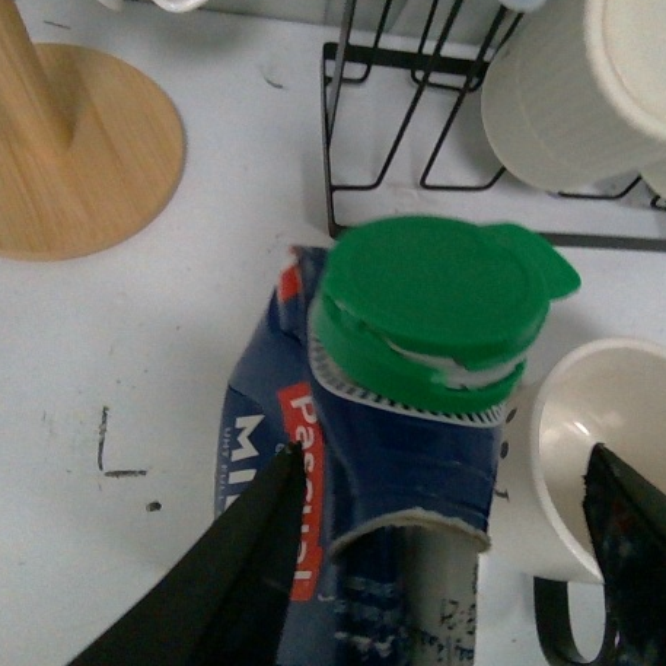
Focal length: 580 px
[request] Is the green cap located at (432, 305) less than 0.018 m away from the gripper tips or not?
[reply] No
